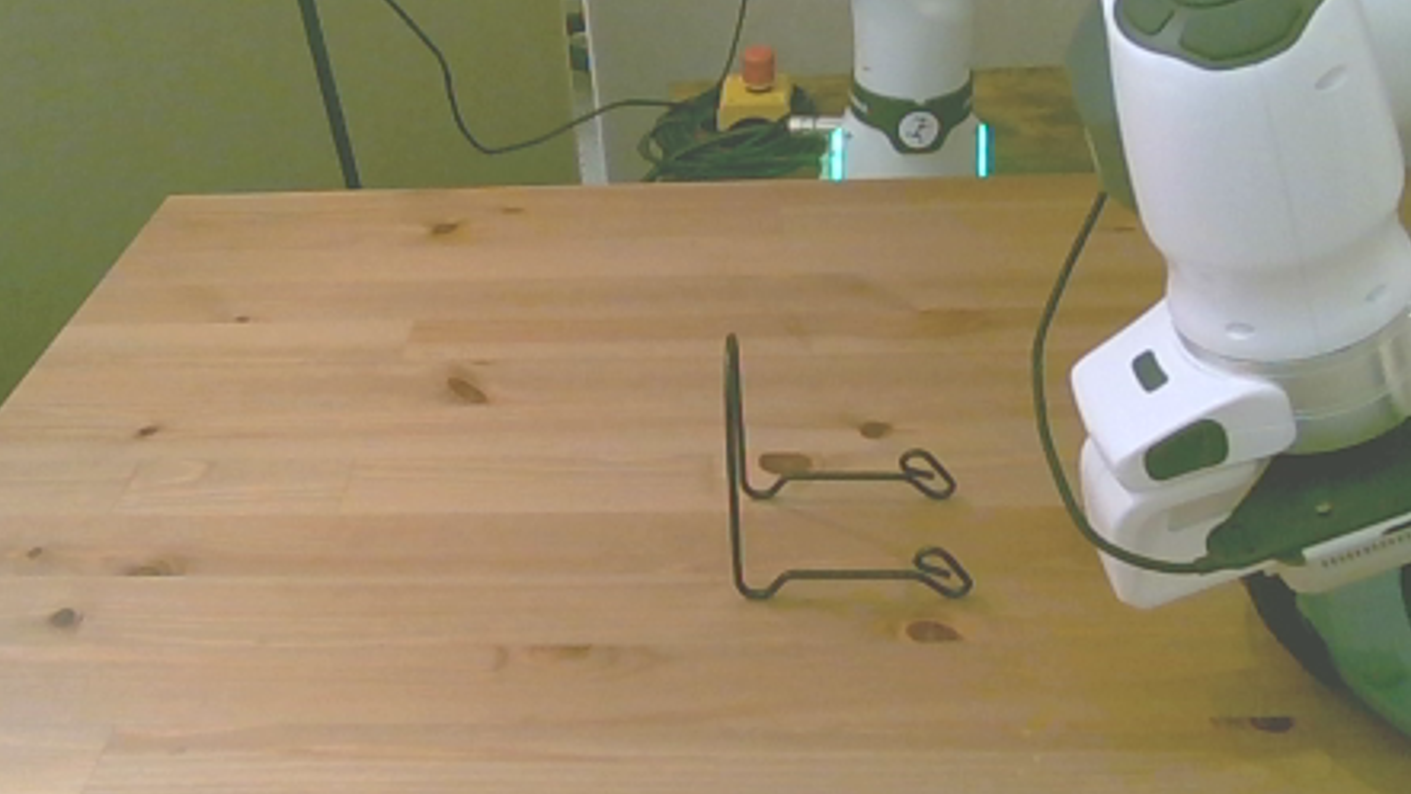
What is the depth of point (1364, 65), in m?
0.384
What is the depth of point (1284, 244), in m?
0.405
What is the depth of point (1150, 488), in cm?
47.8
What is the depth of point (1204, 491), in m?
0.494
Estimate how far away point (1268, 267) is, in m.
0.413
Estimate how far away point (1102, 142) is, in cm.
47.3
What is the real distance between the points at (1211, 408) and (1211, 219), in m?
0.080
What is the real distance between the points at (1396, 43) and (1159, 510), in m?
0.196
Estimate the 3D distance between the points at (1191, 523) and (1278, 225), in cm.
15.2
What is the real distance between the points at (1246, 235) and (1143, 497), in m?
0.123
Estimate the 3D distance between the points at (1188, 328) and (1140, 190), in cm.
5.9
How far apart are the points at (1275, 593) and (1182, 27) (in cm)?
27.1
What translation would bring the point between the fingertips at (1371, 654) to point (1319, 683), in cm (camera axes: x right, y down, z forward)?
-2.7, 1.1, -0.8
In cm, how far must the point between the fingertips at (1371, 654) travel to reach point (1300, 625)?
5.7
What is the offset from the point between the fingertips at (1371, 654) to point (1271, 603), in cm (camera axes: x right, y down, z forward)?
-6.1, -3.3, -3.5
